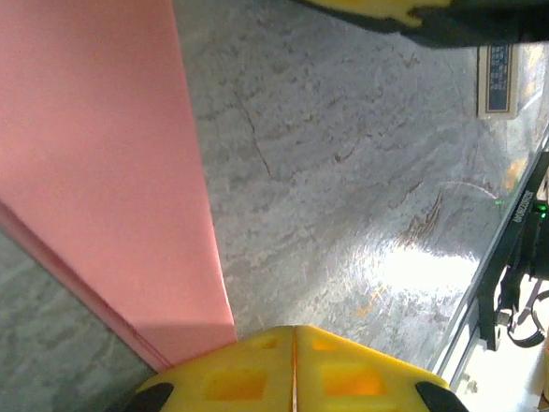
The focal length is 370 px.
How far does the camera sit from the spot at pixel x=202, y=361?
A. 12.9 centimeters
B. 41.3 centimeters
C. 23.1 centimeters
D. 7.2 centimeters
D

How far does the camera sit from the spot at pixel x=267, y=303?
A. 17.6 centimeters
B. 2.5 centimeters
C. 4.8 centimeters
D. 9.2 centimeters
D

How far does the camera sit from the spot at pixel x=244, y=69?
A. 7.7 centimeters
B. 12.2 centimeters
A

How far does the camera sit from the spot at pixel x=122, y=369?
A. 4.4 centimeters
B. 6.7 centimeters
B

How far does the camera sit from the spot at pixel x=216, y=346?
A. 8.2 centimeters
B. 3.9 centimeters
A

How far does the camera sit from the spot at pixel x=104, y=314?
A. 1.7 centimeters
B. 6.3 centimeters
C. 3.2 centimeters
B

